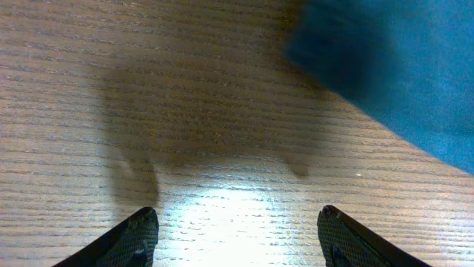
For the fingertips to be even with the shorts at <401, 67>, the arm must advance 4 centimeters.
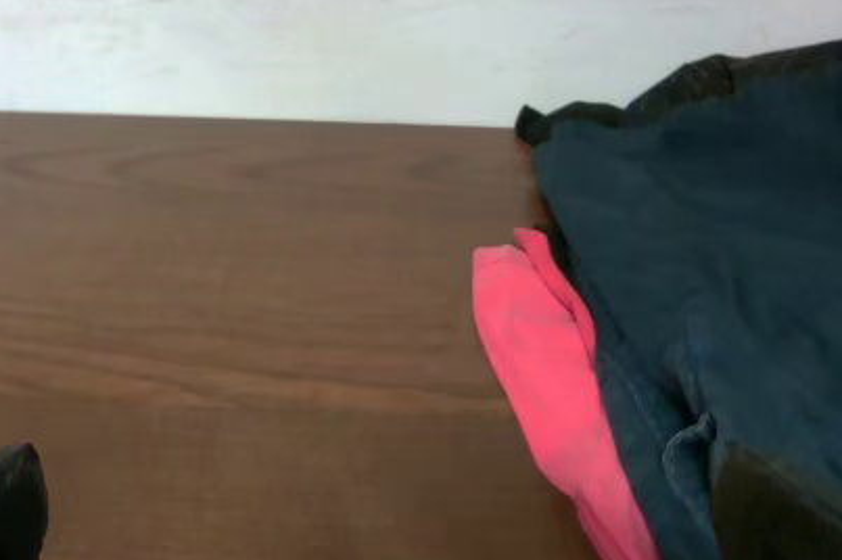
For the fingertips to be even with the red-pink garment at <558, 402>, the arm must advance 19 centimeters.
